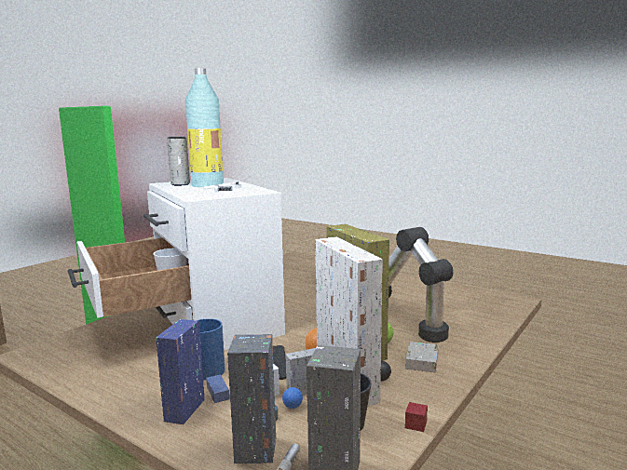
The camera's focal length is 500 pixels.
Work out how far the box near (x=422, y=356) is from the camera's viewpoint. I need it in meters. Return JSON.
Answer:
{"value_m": 1.1}
What depth does the camera see the spot at (x=400, y=282) at in meters? Return JSON.
Answer:
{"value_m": 1.7}
Is the spot at (x=168, y=224) further back in the scene than the spot at (x=350, y=381)? Return JSON.
Answer:
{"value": true}
Which is closer: the can near (x=178, y=160), the spot at (x=459, y=389)? Return JSON.
Answer:
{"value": "spot at (x=459, y=389)"}
Give me the range from the camera to the spot at (x=415, y=232). I need it in meters. Return JSON.
Answer:
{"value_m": 1.3}
